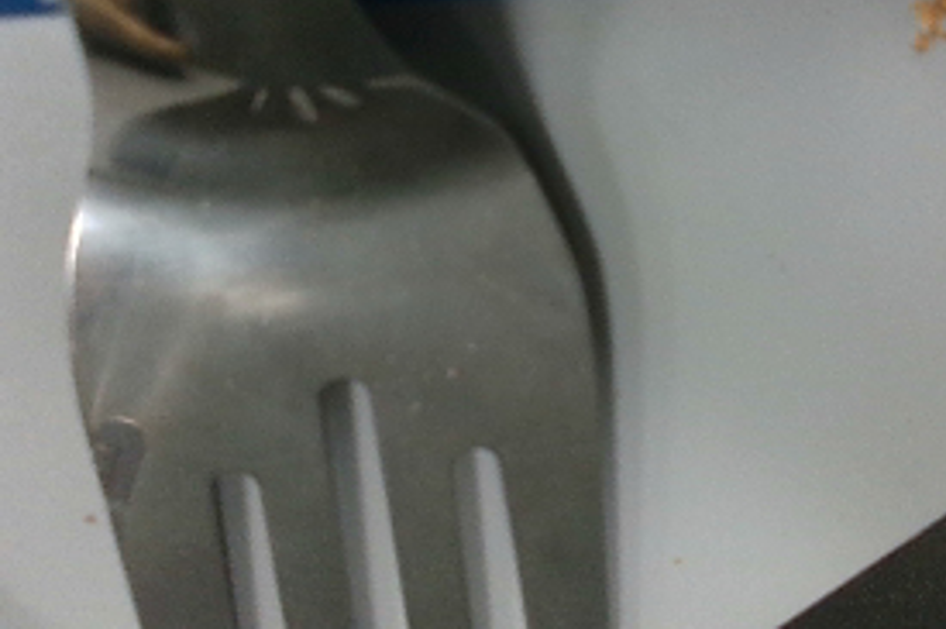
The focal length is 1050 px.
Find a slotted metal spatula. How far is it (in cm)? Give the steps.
Location: (321, 259)
Edges: (73, 278), (576, 278)
Apparent size = 576 − 73 = 503 px
True size ≈ 4.1 cm
Depth = focal length × true size / apparent size = 1050 × 4.1 / 503 = 8.6 cm
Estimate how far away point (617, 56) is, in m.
0.085
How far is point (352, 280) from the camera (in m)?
0.086
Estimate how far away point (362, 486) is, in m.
0.095
